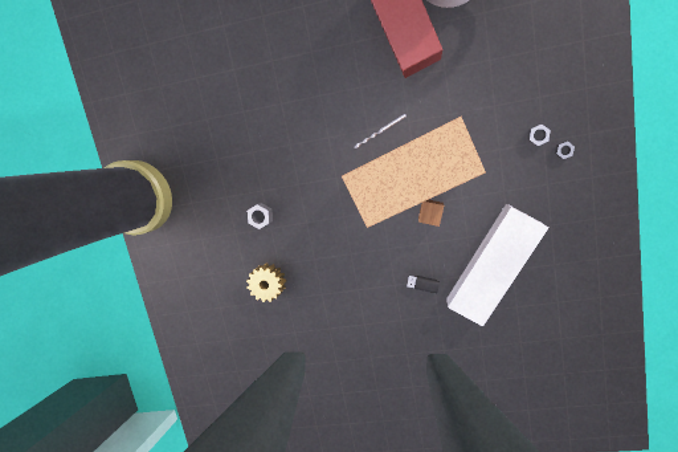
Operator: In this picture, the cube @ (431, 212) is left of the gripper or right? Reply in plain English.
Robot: Relative to my fingers, the cube @ (431, 212) is on my right.
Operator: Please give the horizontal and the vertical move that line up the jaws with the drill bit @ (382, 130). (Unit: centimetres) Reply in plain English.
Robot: The in-plane displacement between the gripper axis and the drill bit @ (382, 130) amounts to 1 cm to the right and 7 cm up.
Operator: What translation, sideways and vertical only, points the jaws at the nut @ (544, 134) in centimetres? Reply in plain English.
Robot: For the TCP to aim directly at the nut @ (544, 134), the required in-plane correction is 19 cm to the right and 7 cm up.
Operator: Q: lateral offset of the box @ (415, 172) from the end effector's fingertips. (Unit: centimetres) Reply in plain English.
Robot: Taken left-right from the claw, the box @ (415, 172) is located 4 cm to the right.
